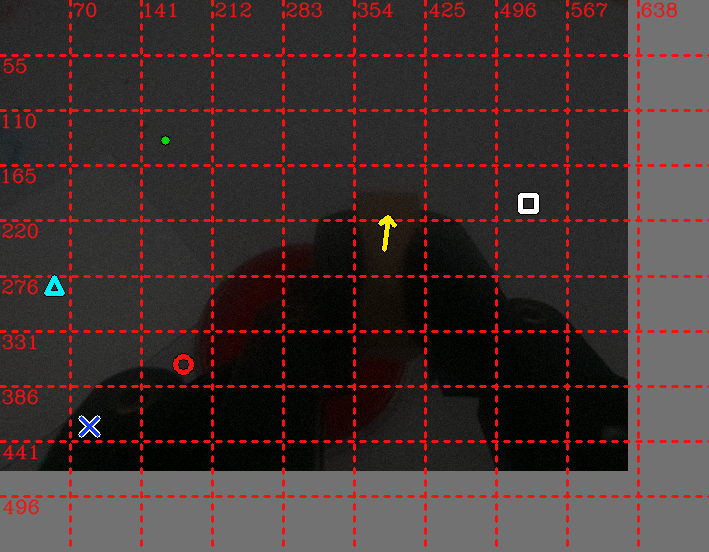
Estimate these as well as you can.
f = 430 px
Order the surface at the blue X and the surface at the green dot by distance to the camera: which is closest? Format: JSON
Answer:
{"estimate": "surface at the blue X"}
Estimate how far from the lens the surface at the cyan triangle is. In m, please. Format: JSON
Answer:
{"estimate_m": 0.187}
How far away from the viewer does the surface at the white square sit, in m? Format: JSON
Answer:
{"estimate_m": 0.201}
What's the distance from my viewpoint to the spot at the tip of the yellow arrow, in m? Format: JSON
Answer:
{"estimate_m": 0.101}
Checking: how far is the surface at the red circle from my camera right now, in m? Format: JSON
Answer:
{"estimate_m": 0.166}
